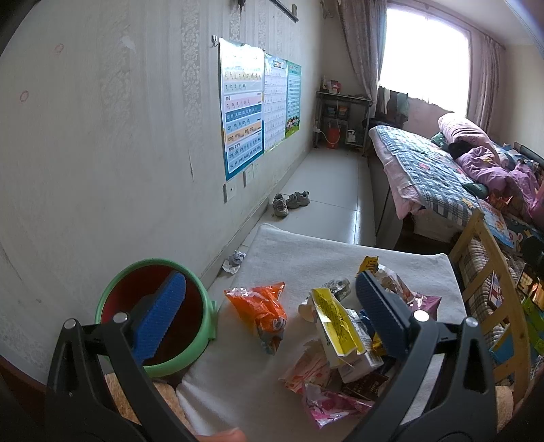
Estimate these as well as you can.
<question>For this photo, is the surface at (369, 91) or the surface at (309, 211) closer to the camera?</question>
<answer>The surface at (309, 211).</answer>
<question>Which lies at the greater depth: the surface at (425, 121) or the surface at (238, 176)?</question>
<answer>The surface at (425, 121).</answer>
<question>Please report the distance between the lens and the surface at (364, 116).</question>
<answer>2.38m.</answer>
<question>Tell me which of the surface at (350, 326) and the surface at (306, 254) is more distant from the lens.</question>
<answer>The surface at (306, 254).</answer>
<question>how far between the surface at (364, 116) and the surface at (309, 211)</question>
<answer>1.91m.</answer>
